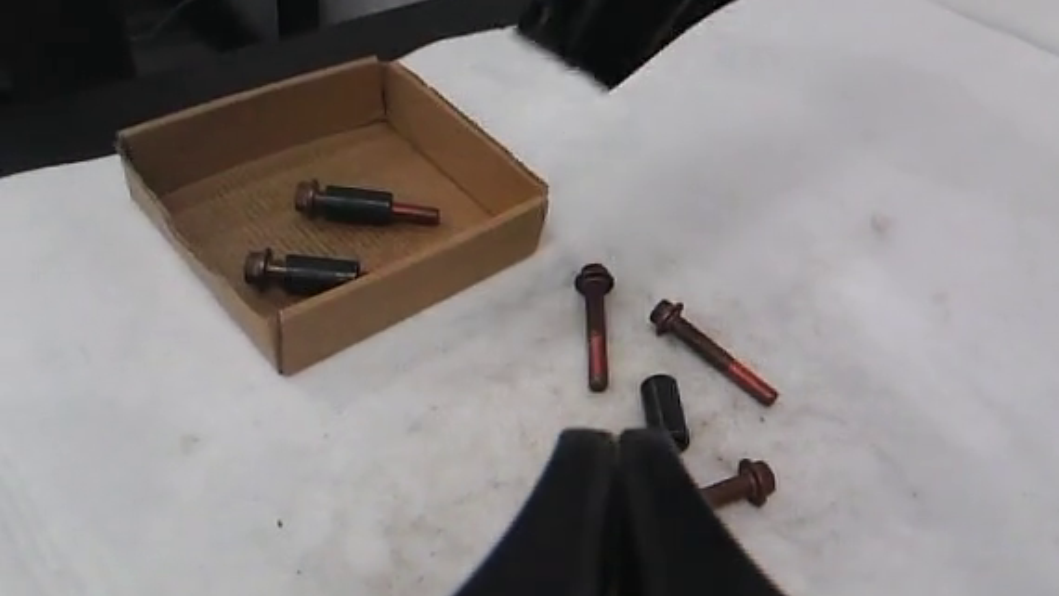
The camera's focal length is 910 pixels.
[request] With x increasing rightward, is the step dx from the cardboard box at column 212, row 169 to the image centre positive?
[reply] yes
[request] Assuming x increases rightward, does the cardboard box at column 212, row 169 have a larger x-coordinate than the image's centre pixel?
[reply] no
